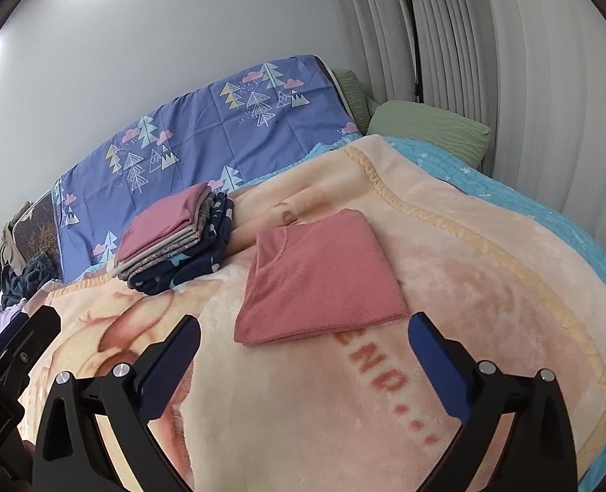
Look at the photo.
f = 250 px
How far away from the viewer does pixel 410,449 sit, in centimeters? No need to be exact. 14 centimeters
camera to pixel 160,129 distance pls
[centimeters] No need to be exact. 86 centimeters
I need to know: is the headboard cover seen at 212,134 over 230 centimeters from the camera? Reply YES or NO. NO
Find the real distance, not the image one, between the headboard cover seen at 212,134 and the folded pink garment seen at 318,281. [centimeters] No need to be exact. 88 centimeters
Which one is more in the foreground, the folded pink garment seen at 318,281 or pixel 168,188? The folded pink garment seen at 318,281
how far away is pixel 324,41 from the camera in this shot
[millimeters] 1038 millimeters
